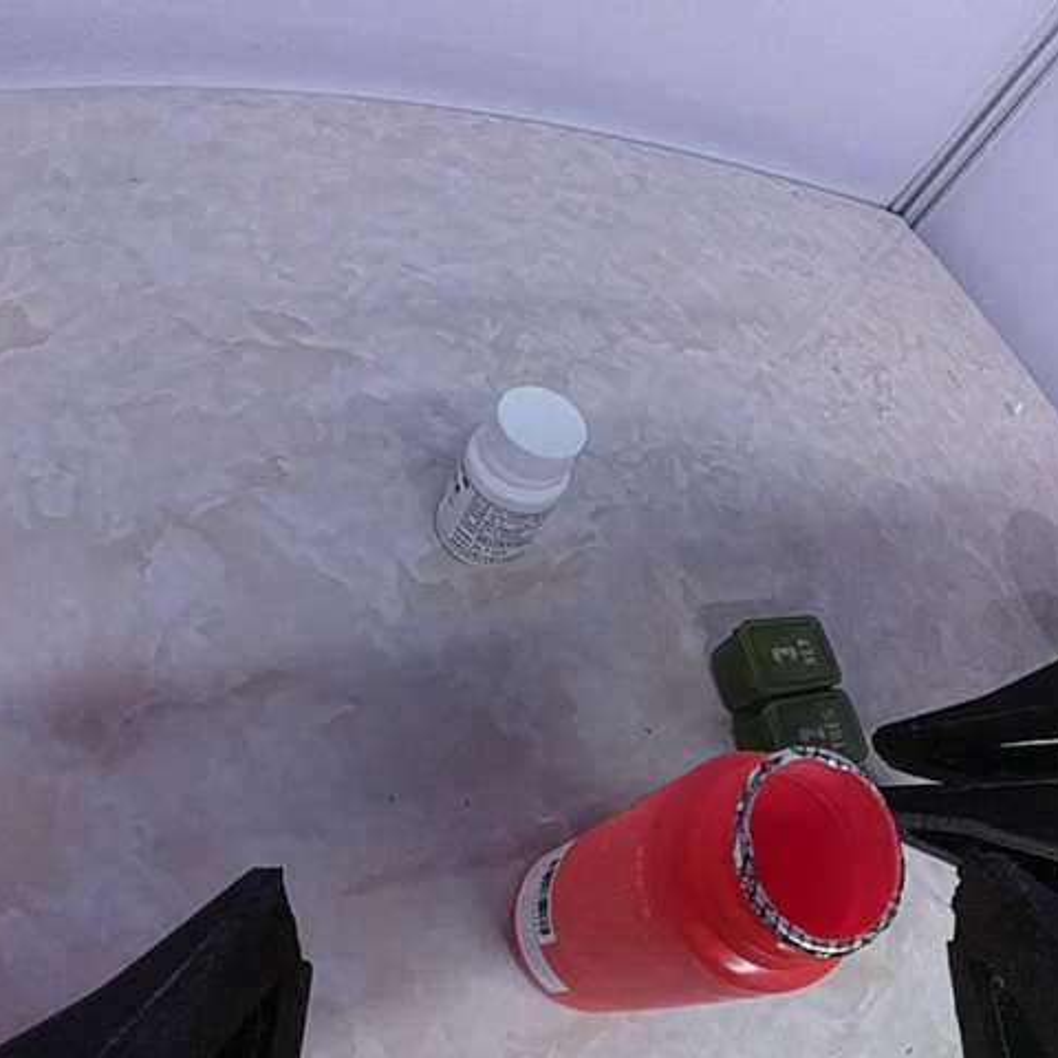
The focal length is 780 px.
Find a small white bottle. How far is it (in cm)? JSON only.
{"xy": [512, 472], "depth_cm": 22.6}
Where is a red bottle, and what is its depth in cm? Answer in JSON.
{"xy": [732, 887], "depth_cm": 12.5}
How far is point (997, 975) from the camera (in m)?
0.079
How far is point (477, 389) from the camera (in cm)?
30.7
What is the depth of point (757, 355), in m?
0.425
